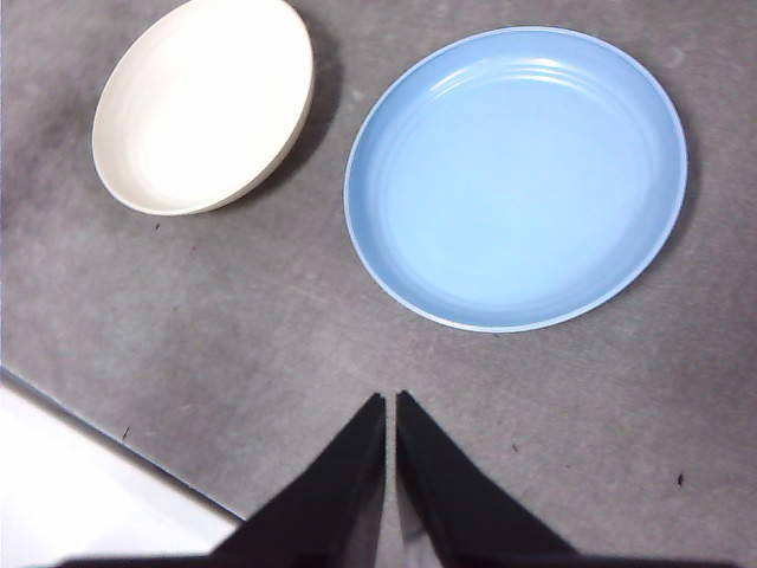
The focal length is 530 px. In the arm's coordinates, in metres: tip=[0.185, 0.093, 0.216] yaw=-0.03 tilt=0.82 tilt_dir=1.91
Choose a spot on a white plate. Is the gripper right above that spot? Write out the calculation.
White plate: at (204, 103)
Going straight down, the gripper lands at: (514, 460)
Gap right in the picture ~ -0.229 m
Gap up in the picture ~ 0.281 m
Picture right, in the arm's axes = (cos(yaw), sin(yaw)) = (cos(-0.03), sin(-0.03)) = (1.000, -0.030)
Picture up, in the arm's axes = (-sin(yaw), cos(yaw)) = (0.030, 1.000)
Move = gap right * picture right + gap up * picture up = -0.229 * (1.000, -0.030) + 0.281 * (0.030, 1.000) = (-0.221, 0.288) m
Goal = tip + move = (0.185, 0.093) + (-0.221, 0.288) = (-0.036, 0.381) m
Length of the move = sqrt((-0.221)**2 + 0.288**2) = 0.363 m
Lined up (within 0.02 m)? 0.363 >= 0.02, so no
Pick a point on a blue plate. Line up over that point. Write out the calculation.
Blue plate: at (517, 178)
Going straight down, the gripper lands at: (514, 460)
Gap right in the picture ~ 0.017 m
Gap up in the picture ~ 0.169 m
Picture right, in the arm's axes = (cos(yaw), sin(yaw)) = (cos(-0.03), sin(-0.03)) = (1.000, -0.030)
Picture up, in the arm's axes = (-sin(yaw), cos(yaw)) = (0.030, 1.000)
Move = gap right * picture right + gap up * picture up = 0.017 * (1.000, -0.030) + 0.169 * (0.030, 1.000) = (0.022, 0.168) m
Goal = tip + move = (0.185, 0.093) + (0.022, 0.168) = (0.207, 0.261) m
Length of the move = sqrt(0.022**2 + 0.168**2) = 0.169 m
Lined up already (within 0.02 m)? 0.169 >= 0.02, so no
